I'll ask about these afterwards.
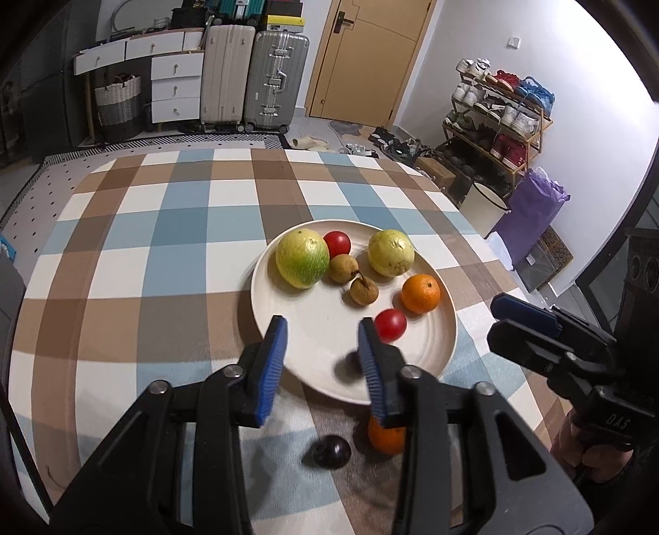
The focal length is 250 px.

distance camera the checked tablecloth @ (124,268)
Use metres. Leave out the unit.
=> 0.198
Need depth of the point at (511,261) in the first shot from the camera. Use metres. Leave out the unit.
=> 1.150
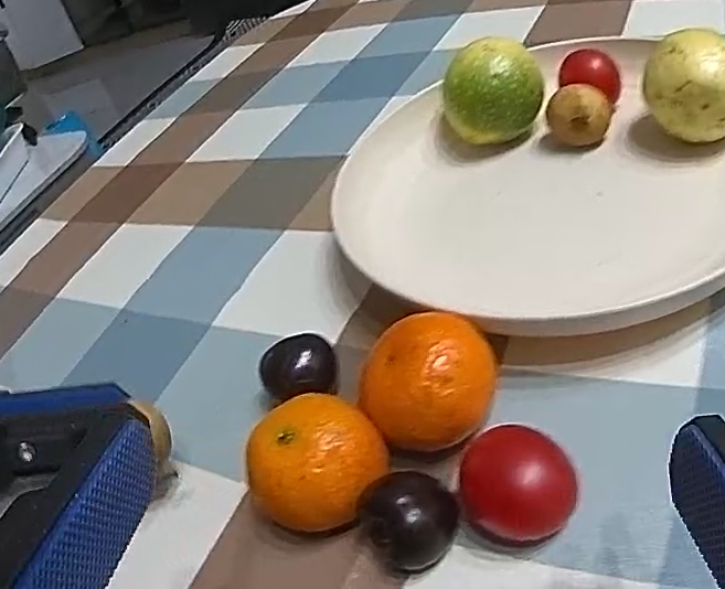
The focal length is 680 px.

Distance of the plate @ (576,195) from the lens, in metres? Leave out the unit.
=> 0.264
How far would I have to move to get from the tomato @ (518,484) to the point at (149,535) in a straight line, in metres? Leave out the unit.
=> 0.129
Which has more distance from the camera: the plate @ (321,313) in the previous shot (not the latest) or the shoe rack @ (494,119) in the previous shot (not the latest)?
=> shoe rack
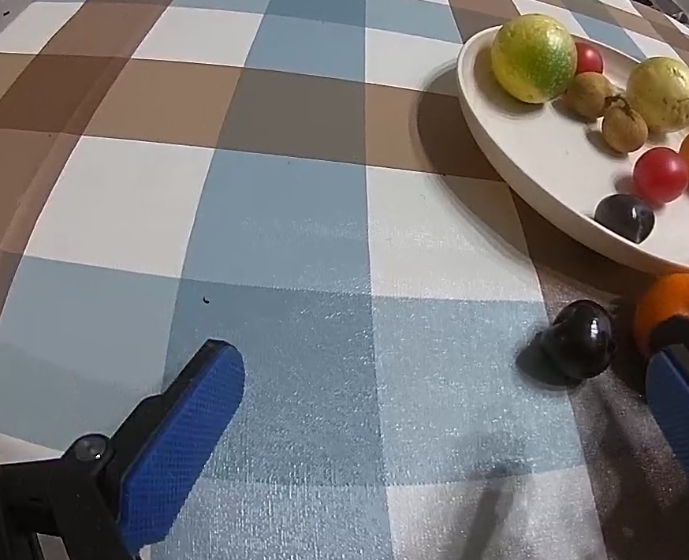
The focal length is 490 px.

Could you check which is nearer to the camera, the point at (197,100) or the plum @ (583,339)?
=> plum @ (583,339)
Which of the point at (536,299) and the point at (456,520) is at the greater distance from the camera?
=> point at (536,299)
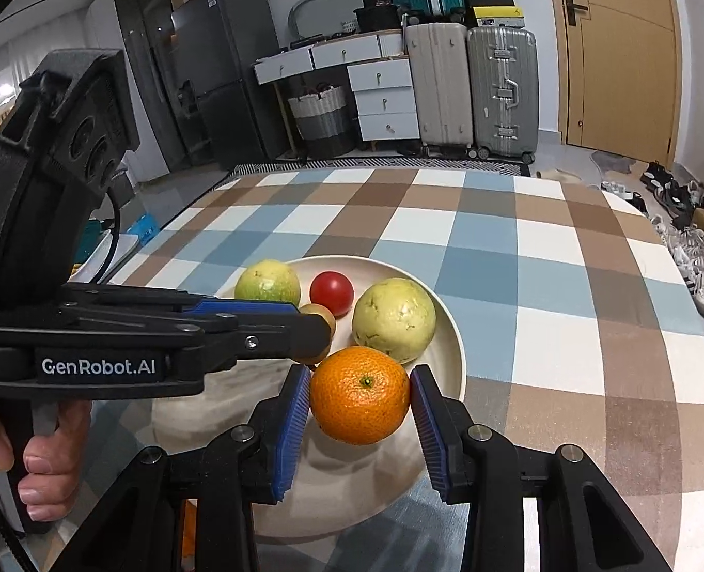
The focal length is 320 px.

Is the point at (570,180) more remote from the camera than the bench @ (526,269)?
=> yes
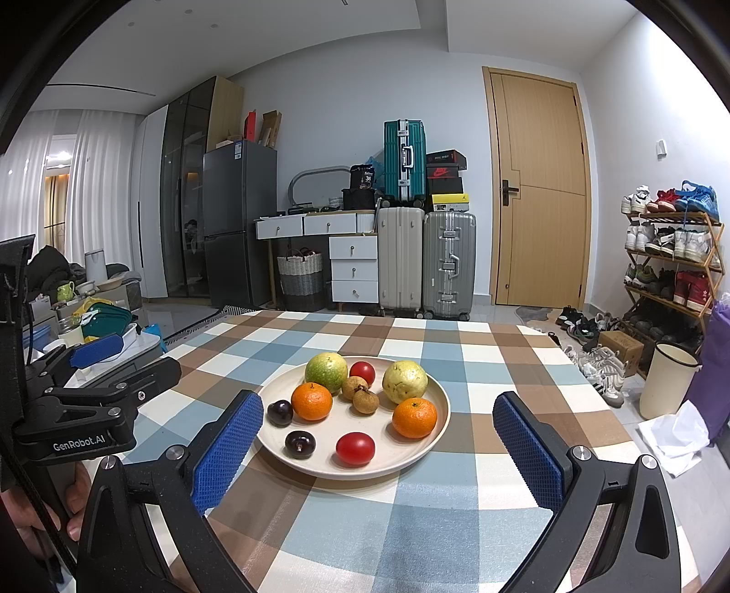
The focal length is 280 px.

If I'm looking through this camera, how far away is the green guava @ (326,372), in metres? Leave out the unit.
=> 0.295
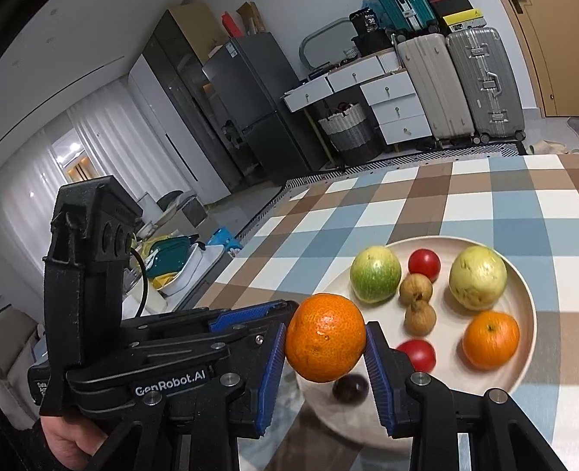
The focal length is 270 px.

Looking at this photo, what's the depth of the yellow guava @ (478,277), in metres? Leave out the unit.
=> 0.147
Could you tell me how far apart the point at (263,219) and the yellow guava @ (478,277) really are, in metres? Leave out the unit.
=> 1.915
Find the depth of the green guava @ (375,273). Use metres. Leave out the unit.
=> 0.215
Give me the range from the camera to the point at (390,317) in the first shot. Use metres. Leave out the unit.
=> 0.200
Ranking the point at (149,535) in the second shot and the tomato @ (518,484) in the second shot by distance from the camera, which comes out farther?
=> point at (149,535) in the second shot
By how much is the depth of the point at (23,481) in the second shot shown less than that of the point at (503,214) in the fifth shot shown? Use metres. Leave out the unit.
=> 1.837
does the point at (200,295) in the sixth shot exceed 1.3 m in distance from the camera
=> no
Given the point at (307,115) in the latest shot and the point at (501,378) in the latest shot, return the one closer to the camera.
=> point at (501,378) in the latest shot
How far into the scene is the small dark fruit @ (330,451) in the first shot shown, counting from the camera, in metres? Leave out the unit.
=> 0.126
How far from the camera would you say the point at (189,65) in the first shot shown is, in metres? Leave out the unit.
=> 1.047
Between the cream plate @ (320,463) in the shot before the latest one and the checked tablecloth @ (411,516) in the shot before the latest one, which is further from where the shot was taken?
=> cream plate
